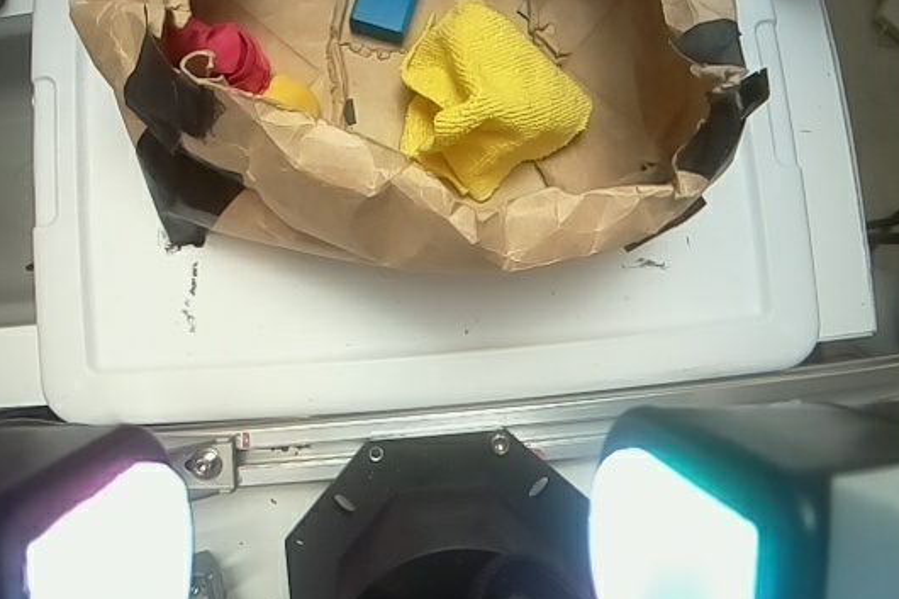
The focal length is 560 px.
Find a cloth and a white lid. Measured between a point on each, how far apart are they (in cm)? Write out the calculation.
Cloth: at (491, 97), depth ≈ 24.2 cm
White lid: at (418, 323), depth ≈ 30.1 cm
Difference in the image plane ≈ 10.8 cm
Depth difference = 30.1 - 24.2 = 5.9 cm
Straight-line distance = √(difference in the image plane² + depth difference²) = √(10.8² + 5.9²) = 12.3 cm
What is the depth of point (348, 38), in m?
0.304
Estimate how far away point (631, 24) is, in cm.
29.8
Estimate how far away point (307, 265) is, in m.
0.304
